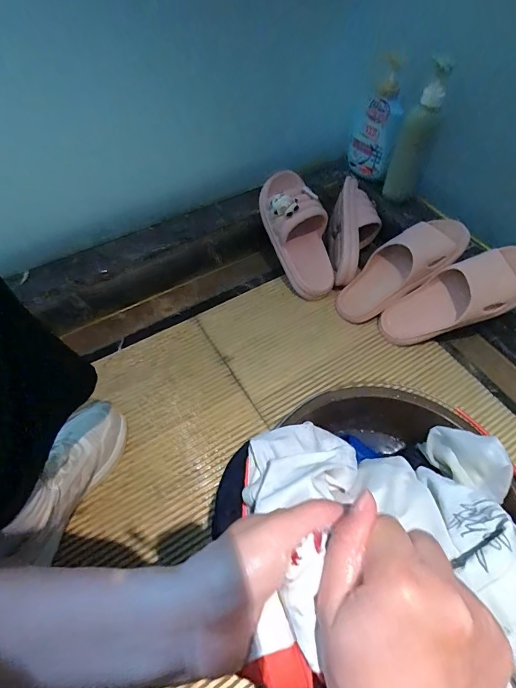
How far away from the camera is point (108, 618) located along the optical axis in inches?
7.95

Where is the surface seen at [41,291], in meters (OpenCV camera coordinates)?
(-0.351, -0.086, 0.621)

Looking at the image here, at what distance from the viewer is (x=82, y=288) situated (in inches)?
25.37

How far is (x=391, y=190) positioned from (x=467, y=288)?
10.67 inches

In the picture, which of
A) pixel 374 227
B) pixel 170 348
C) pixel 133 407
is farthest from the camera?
pixel 374 227

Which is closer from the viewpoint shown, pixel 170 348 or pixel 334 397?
pixel 334 397

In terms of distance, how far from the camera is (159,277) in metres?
0.691

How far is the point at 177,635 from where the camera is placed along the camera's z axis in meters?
0.189

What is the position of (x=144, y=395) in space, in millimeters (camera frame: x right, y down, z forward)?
(-184, 84, 622)

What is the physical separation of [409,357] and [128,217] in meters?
0.553

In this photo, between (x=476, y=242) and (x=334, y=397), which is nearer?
(x=334, y=397)

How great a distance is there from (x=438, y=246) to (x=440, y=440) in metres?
0.384

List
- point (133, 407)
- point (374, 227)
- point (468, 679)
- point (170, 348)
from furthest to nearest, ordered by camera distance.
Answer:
1. point (374, 227)
2. point (170, 348)
3. point (133, 407)
4. point (468, 679)

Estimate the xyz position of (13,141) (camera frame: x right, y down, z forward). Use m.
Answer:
(-0.256, -0.214, 0.399)

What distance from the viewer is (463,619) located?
0.524ft

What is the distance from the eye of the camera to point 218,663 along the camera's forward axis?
0.629ft

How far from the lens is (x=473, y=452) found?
1.245ft

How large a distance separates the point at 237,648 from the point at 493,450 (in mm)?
300

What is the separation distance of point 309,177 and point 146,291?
40.7 centimetres

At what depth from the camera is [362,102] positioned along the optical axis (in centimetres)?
69.3

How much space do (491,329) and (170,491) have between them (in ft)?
1.877

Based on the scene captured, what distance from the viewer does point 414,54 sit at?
25.75 inches

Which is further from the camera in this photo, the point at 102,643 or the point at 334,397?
the point at 334,397
